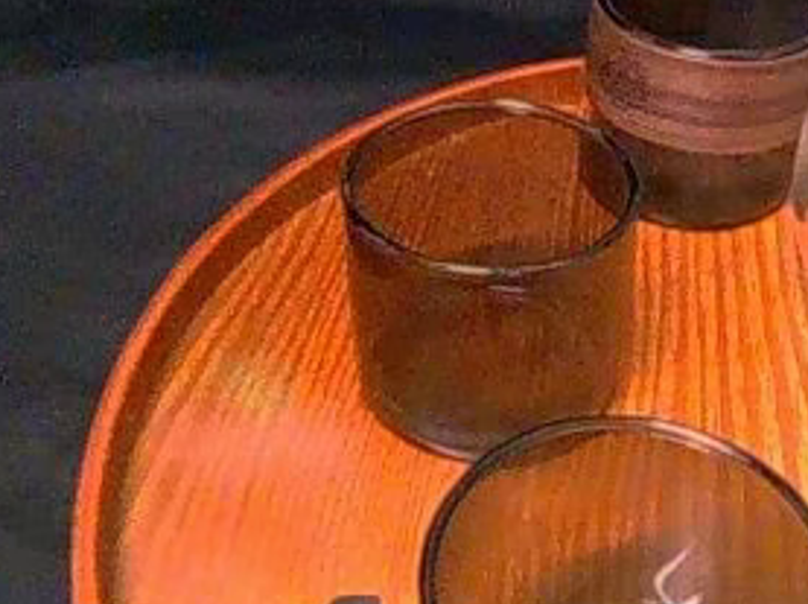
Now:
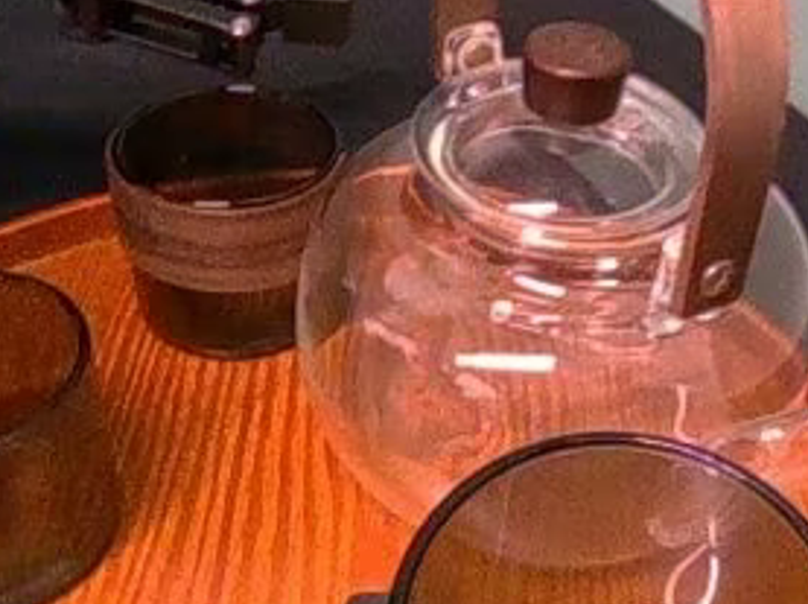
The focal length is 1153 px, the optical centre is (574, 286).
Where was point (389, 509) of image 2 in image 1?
out of view
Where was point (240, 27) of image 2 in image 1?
out of view
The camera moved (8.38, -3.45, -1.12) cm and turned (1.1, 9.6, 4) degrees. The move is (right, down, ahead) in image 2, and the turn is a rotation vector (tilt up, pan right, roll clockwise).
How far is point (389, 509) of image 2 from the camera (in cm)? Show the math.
In image 1: out of view, so can't triangulate
Depth by eye: about 31.2 cm
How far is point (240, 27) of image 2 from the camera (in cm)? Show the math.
In image 1: out of view, so can't triangulate
Depth by eye: about 30.5 cm
